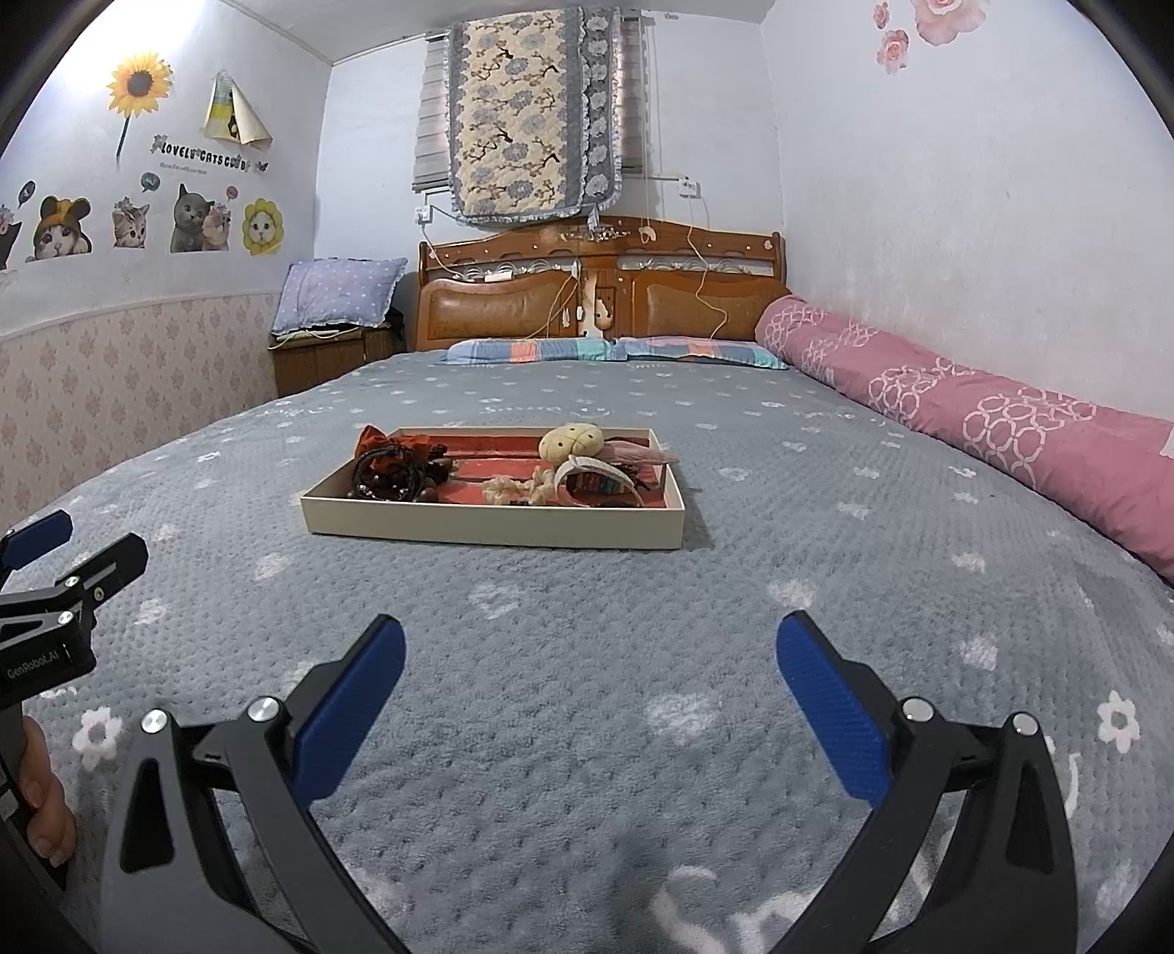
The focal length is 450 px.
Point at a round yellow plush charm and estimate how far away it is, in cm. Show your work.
Pixel: (569, 442)
Edge pixels: (539, 452), (602, 434)
Size in pixels = √((602 − 539)² + (452 − 434)²) = 66 px
Physical size ≈ 5.9 cm
Distance = focal length × physical size / size in pixels = 450 × 5.9 / 66 = 40.2 cm
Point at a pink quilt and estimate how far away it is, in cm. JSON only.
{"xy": [963, 402], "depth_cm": 60.9}
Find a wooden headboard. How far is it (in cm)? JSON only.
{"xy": [560, 279], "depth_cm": 193.1}
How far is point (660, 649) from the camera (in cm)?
23.8
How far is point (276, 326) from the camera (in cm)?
176.1
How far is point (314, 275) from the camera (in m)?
1.789
